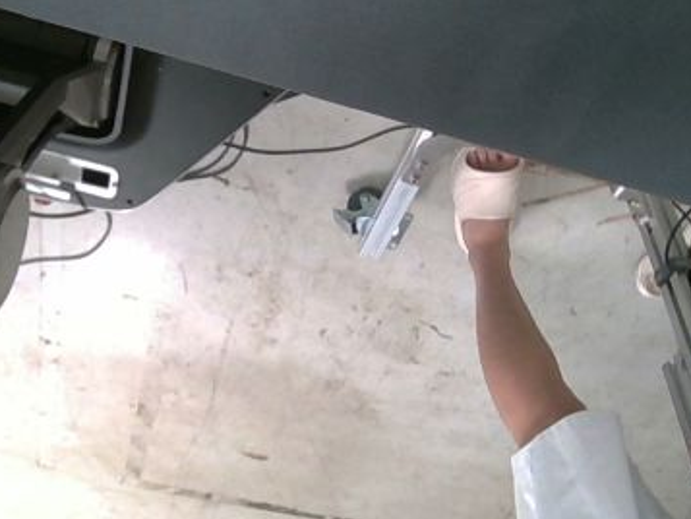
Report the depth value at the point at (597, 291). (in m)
about 1.483 metres
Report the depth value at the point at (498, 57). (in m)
about 0.223 metres
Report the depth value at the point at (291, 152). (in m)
about 1.265 metres
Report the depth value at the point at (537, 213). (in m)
about 1.352 metres
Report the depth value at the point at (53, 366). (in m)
about 1.720 metres
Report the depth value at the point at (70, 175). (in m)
about 1.004 metres
